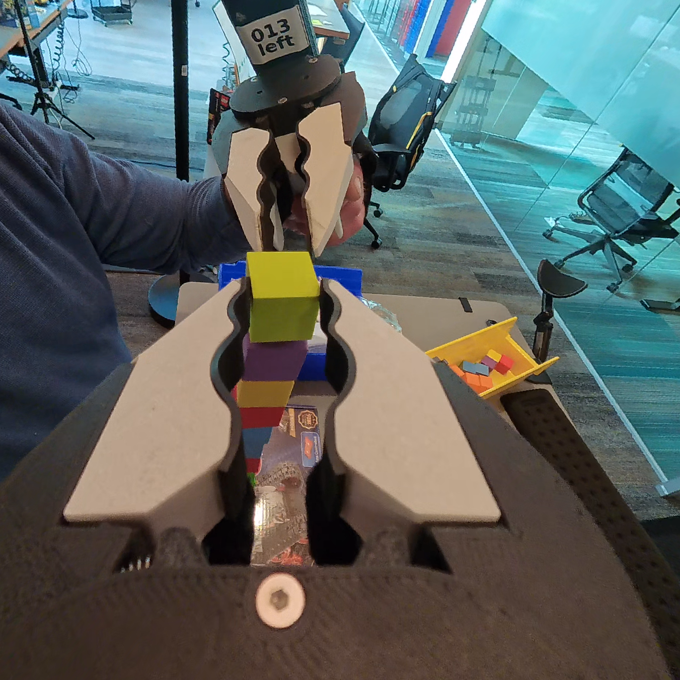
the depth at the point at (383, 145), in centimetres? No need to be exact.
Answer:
229 cm
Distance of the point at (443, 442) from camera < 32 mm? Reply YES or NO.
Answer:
NO
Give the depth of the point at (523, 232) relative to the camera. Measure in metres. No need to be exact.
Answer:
3.48 m
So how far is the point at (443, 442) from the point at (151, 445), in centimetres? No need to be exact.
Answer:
5 cm
